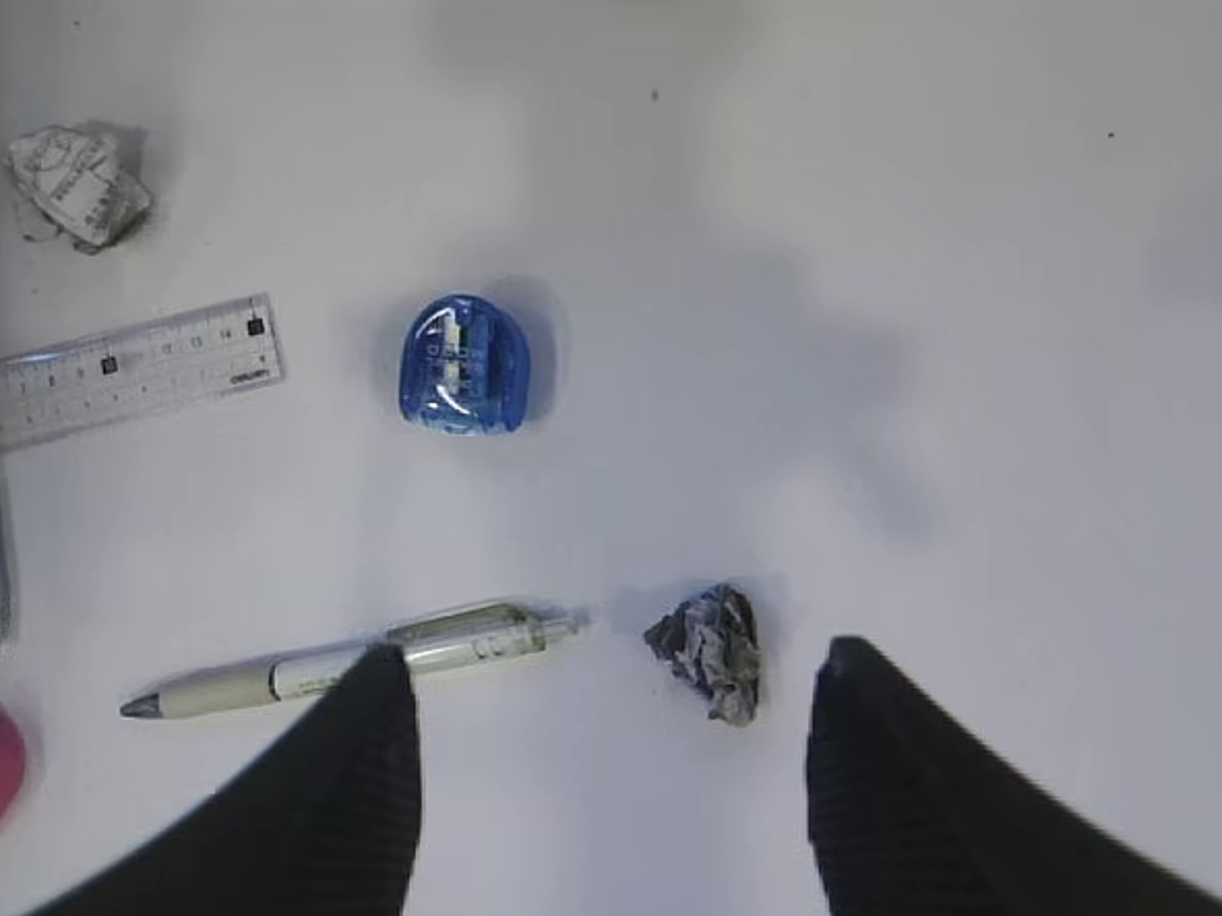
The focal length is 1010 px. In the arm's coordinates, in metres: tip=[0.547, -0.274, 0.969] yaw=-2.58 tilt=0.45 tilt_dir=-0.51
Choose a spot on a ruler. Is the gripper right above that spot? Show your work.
Ruler: at (116, 369)
Where the gripper would land: (728, 522)
Gap right in the picture ≈ -0.199 m
Gap up in the picture ≈ 0.046 m
Picture right, in the arm's axes = (cos(yaw), sin(yaw)) = (cos(-2.58), sin(-2.58)) = (-0.846, -0.533)
Picture up, in the arm's axes = (-sin(yaw), cos(yaw)) = (0.533, -0.846)
Move = gap right × picture right + gap up × picture up = -0.199 × (-0.846, -0.533) + 0.046 × (0.533, -0.846) = (0.193, 0.067) m
Goal = tip + move = (0.547, -0.274) + (0.193, 0.067) = (0.740, -0.207) m
Distance to move = √(0.193² + 0.067²) = 0.204 m
Lined up (within 0.02 m)? 0.204 ≥ 0.02, so no
